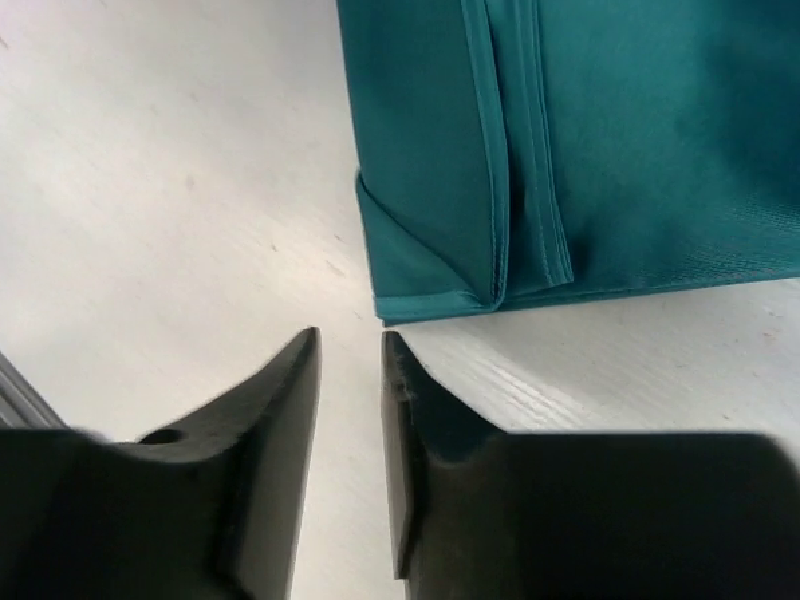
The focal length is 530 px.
### What left-right shift would put the TCP in line with the plain teal soft-cloth napkin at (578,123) in cm? Use a full sentence.
The lateral move that lines the hand up with the plain teal soft-cloth napkin is 8.1 cm to the right.

### What is the forward (approach-axis) distance from the jaw tips to the plain teal soft-cloth napkin in cm? Use a full sentence.
The remaining forward travel before the fingers are even with the plain teal soft-cloth napkin is 8.5 cm.

